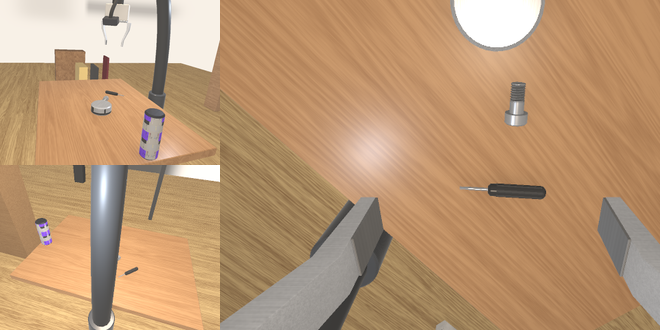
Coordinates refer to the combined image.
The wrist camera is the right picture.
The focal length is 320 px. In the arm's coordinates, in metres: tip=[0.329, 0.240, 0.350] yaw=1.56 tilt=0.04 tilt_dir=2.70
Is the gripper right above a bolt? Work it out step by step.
Bolt: pixel (517, 106)
Spot straight below the gripper: (485, 73)
Offset right in the image ≈ 0.032 m
Offset up in the image ≈ -0.031 m
Image right, in the arm's axes = (cos(yaw), sin(yaw)) = (cos(1.56), sin(1.56)) = (0.011, 1.000)
Image up, in the arm's axes = (-sin(yaw), cos(yaw)) = (-1.000, 0.011)
Move = offset right × image right + offset up × image up = 0.032 × (0.011, 1.000) + (-0.031) × (-1.000, 0.011) = (0.031, 0.032) m
New position = tip + move = (0.329, 0.240) + (0.031, 0.032) = (0.360, 0.272) m
Length of the move = √(0.031² + 0.032²) = 0.045 m
Lined up (within 0.02 m)? 0.045 ≥ 0.02, so no
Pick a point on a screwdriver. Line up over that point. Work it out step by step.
Screwdriver: pixel (512, 191)
Spot straight below the gripper: (485, 73)
Offset right in the image ≈ 0.031 m
Offset up in the image ≈ -0.135 m
Image right, in the arm's axes = (cos(yaw), sin(yaw)) = (cos(1.56), sin(1.56)) = (0.011, 1.000)
Image up, in the arm's axes = (-sin(yaw), cos(yaw)) = (-1.000, 0.011)
Move = offset right × image right + offset up × image up = 0.031 × (0.011, 1.000) + (-0.135) × (-1.000, 0.011) = (0.135, 0.030) m
New position = tip + move = (0.329, 0.240) + (0.135, 0.030) = (0.464, 0.270) m
Length of the move = √(0.135² + 0.030²) = 0.138 m
Lined up already (within 0.02 m)? 0.138 ≥ 0.02, so no
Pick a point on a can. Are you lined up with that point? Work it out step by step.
Can: pixel (497, 6)
Spot straight below the gripper: (485, 73)
Offset right in the image ≈ 0.011 m
Offset up in the image ≈ 0.063 m
Image right, in the arm's axes = (cos(yaw), sin(yaw)) = (cos(1.56), sin(1.56)) = (0.011, 1.000)
Image up, in the arm's axes = (-sin(yaw), cos(yaw)) = (-1.000, 0.011)
Move = offset right × image right + offset up × image up = 0.011 × (0.011, 1.000) + 0.063 × (-1.000, 0.011) = (-0.063, 0.012) m
New position = tip + move = (0.329, 0.240) + (-0.063, 0.012) = (0.266, 0.252) m
Length of the move = √((-0.063)² + 0.012²) = 0.064 m
Lined up (within 0.02 m)? 0.064 ≥ 0.02, so no
